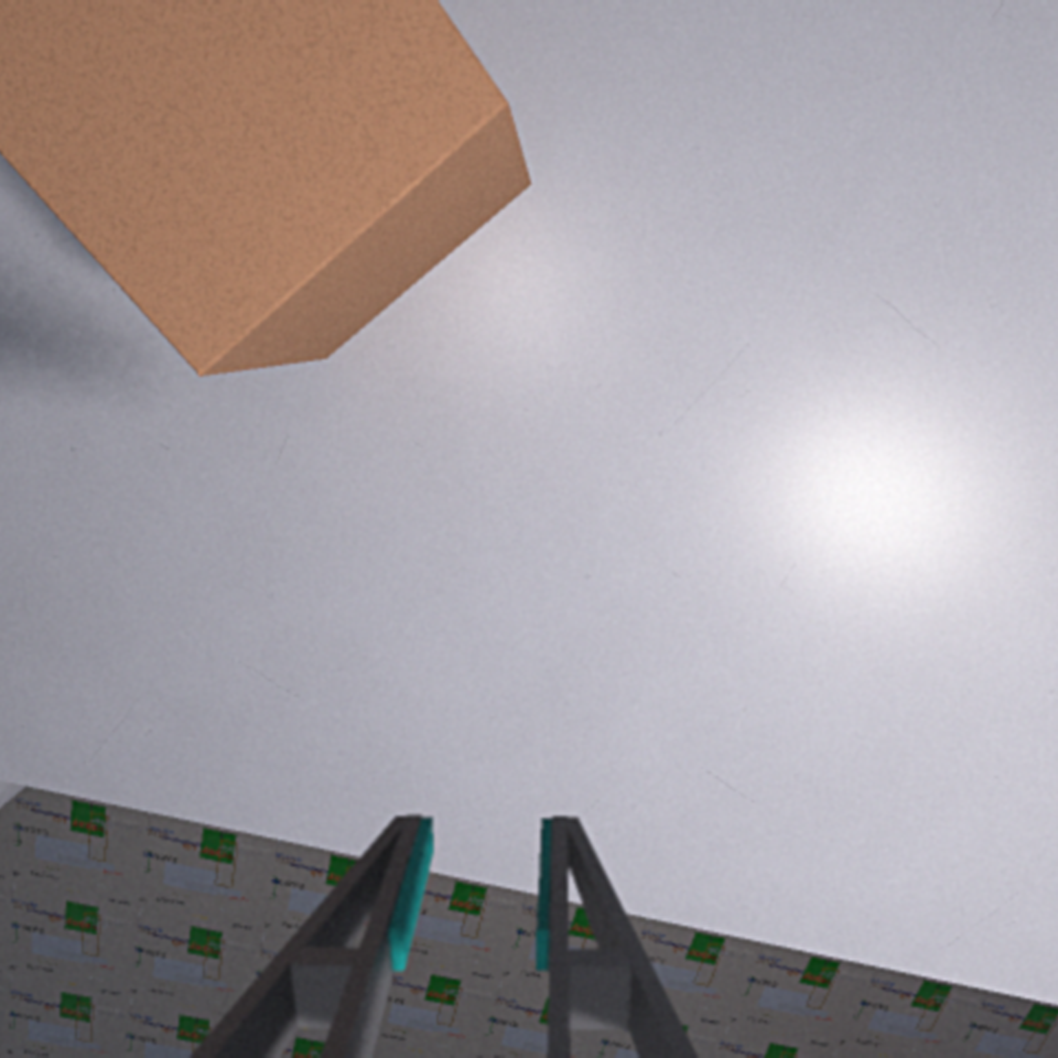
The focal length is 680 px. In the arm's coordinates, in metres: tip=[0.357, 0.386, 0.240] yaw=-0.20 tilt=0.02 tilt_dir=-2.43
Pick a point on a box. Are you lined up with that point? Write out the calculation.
Box: pixel (236, 150)
Where the gripper would land: (540, 515)
Gap right in the image ≈ -0.064 m
Gap up in the image ≈ 0.108 m
Image right, in the arm's axes = (cos(yaw), sin(yaw)) = (cos(-0.20), sin(-0.20)) = (0.980, -0.199)
Image up, in the arm's axes = (-sin(yaw), cos(yaw)) = (0.199, 0.980)
Move = gap right * image right + gap up * image up = -0.064 * (0.980, -0.199) + 0.108 * (0.199, 0.980) = (-0.041, 0.119) m
New position = tip + move = (0.357, 0.386) + (-0.041, 0.119) = (0.316, 0.505) m
Length of the move = sqrt((-0.041)^2 + 0.119^2) = 0.126 m
Lined up (within 0.02 m)? 0.126 >= 0.02, so no
